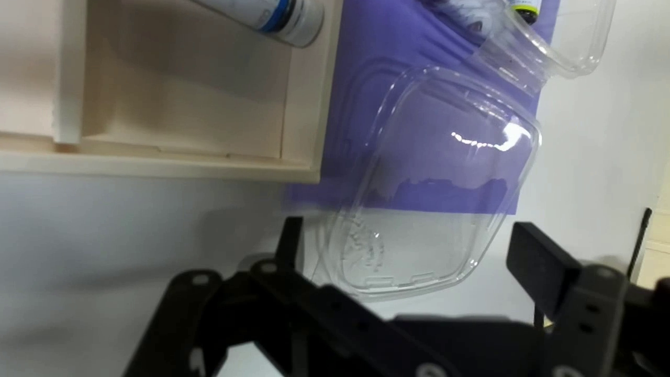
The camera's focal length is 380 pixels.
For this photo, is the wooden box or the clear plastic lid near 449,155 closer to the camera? wooden box
